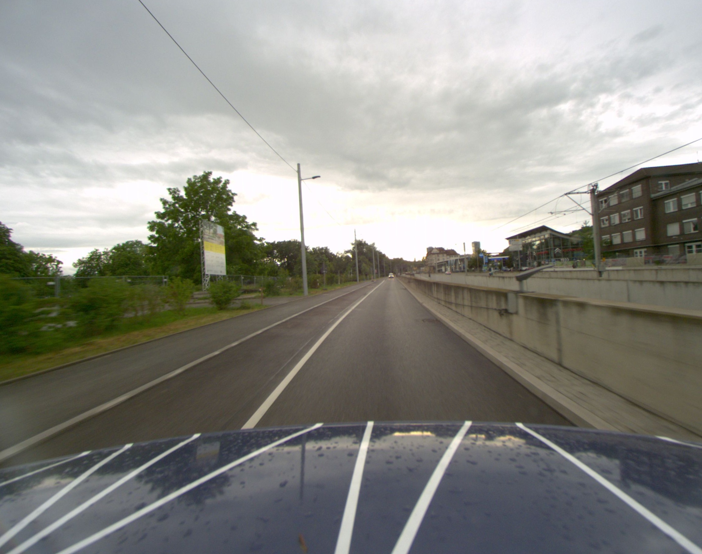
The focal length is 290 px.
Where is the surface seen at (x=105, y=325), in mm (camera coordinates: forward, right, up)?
(8225, -6505, -1284)

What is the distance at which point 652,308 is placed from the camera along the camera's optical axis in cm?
1186

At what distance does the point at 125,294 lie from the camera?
965 centimetres

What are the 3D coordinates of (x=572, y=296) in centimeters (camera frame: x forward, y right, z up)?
(1744, 1415, -127)

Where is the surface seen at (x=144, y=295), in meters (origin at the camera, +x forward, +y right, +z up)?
(10.23, -6.86, -0.63)

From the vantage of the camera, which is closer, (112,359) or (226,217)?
(112,359)

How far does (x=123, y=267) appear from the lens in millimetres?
73127

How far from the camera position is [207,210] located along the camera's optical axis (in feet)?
128

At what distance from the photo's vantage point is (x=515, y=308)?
5.05 metres

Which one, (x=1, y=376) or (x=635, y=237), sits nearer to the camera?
(x=1, y=376)

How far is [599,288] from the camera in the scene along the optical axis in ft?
49.1

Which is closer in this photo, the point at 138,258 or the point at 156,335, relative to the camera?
the point at 156,335

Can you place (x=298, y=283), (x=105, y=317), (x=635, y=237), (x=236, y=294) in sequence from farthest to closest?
1. (x=635, y=237)
2. (x=298, y=283)
3. (x=236, y=294)
4. (x=105, y=317)

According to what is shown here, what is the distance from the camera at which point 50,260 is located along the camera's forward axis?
242 ft

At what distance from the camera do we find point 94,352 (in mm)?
7309

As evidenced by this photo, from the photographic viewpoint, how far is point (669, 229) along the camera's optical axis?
43299 millimetres

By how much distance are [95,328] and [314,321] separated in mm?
6013

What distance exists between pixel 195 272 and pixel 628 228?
73.6 meters

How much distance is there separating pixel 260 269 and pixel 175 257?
10.4m

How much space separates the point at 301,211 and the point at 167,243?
26396mm

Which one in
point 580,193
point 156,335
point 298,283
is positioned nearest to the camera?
point 156,335

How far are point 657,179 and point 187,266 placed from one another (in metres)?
74.4

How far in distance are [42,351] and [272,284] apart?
17.4 m
